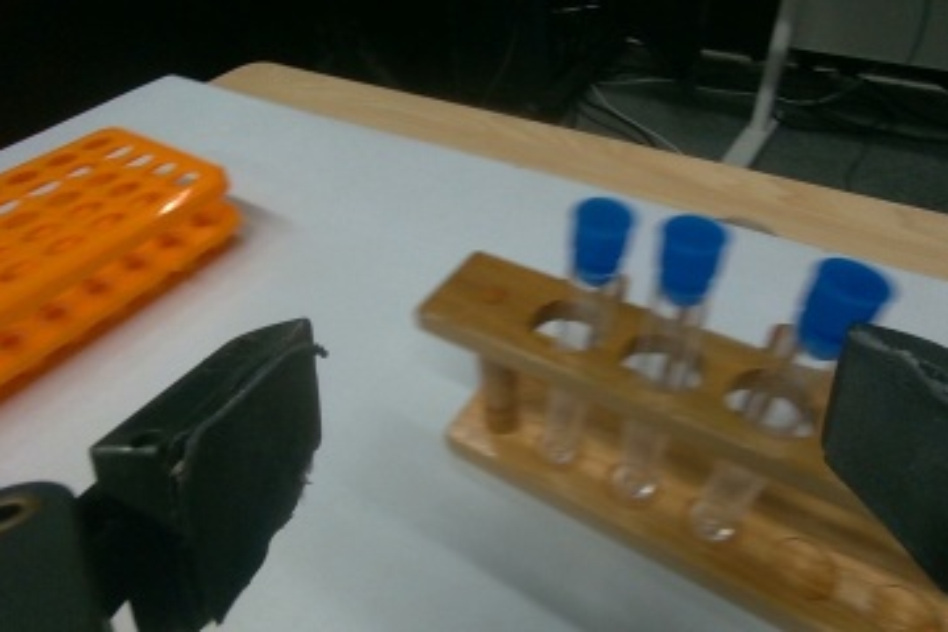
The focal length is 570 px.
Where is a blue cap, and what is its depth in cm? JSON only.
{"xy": [849, 296], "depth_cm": 11.9}
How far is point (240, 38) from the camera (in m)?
1.327
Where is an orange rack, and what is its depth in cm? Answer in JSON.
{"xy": [85, 227], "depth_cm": 29.2}
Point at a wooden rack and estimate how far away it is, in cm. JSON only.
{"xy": [815, 564], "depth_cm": 18.6}
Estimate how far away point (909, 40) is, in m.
1.318
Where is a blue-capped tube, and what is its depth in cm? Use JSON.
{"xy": [604, 217], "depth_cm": 14.3}
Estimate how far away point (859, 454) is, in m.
0.082
